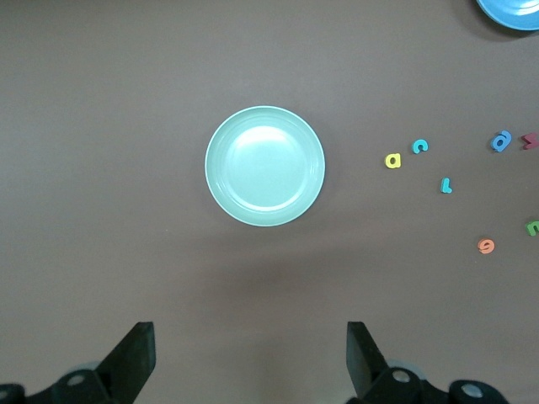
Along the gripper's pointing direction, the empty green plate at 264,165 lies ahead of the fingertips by 0.402 metres.
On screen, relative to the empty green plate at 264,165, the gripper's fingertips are lower.
